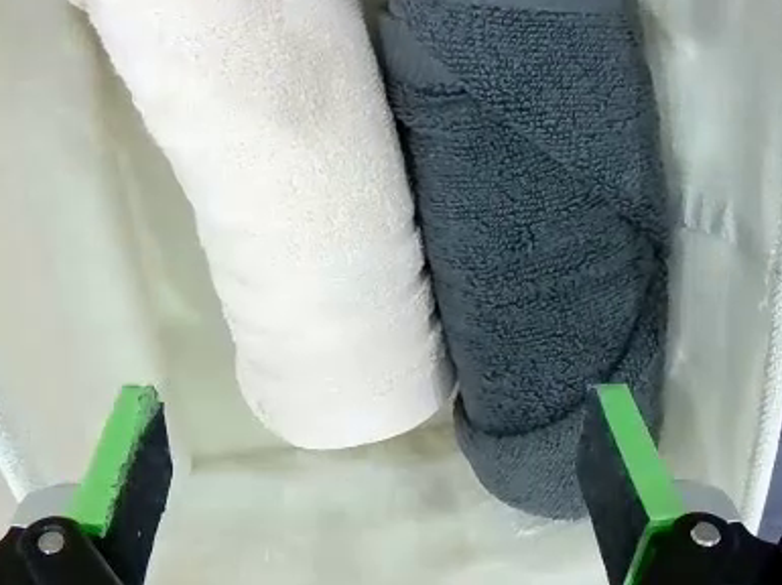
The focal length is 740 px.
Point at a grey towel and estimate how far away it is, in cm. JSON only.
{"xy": [518, 84], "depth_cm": 19.8}
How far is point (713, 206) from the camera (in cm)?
22.6
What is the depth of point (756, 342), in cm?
20.0
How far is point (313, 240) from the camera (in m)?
0.20
